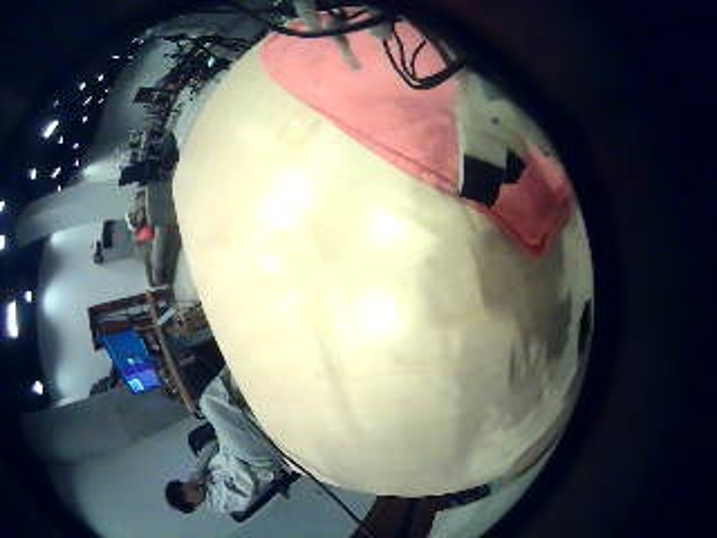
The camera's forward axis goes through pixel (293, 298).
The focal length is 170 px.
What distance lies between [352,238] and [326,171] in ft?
0.18

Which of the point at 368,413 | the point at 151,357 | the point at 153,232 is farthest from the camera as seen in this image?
the point at 153,232

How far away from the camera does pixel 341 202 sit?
101 mm

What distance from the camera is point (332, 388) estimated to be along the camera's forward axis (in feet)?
0.46

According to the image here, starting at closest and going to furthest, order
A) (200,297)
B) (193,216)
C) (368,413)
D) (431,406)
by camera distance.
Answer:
(431,406) → (368,413) → (193,216) → (200,297)

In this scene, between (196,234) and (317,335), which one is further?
(196,234)

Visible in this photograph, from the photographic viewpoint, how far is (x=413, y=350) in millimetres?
91

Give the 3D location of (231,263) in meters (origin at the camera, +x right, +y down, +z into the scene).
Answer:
(-0.076, -0.044, 0.199)

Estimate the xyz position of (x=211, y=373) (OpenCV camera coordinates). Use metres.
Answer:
(-0.892, 0.822, 1.635)

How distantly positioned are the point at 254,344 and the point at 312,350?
0.298ft

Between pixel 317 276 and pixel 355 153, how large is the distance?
9.3cm

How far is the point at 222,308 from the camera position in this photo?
24.1 cm

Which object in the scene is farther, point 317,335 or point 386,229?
point 317,335

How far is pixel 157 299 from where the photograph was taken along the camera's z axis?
3.26m

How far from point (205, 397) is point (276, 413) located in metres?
0.70

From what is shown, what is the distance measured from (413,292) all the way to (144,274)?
4.69 m

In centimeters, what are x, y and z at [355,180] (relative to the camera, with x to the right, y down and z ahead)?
(4.0, -7.7, 9.1)

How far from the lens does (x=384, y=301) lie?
0.10 metres

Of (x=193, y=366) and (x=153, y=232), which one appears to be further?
(x=153, y=232)

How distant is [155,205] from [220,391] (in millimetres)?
2715

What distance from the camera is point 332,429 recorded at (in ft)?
0.50

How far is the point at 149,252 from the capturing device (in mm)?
2944

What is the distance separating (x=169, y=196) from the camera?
79.57 inches
